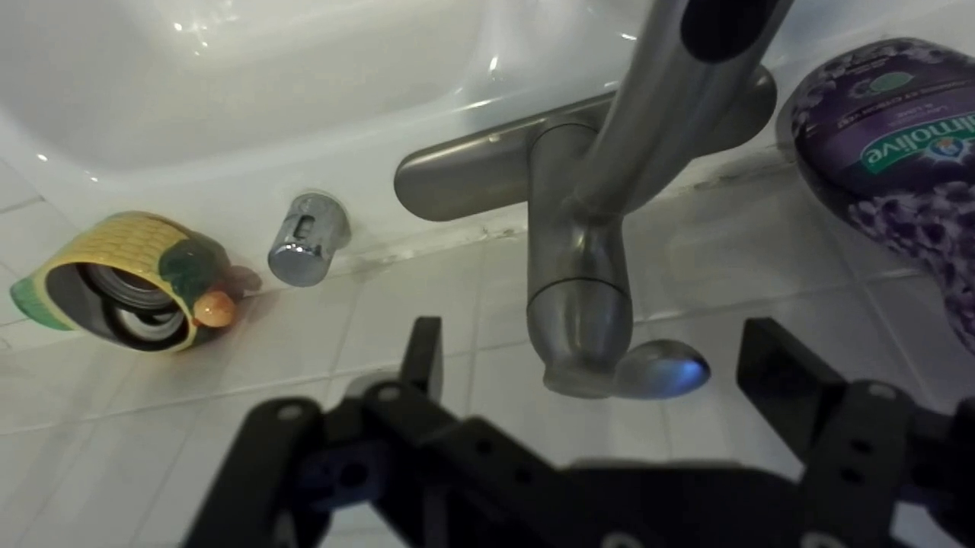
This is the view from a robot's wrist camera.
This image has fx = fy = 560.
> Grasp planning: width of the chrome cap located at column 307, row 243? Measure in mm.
Approx. 41 millimetres
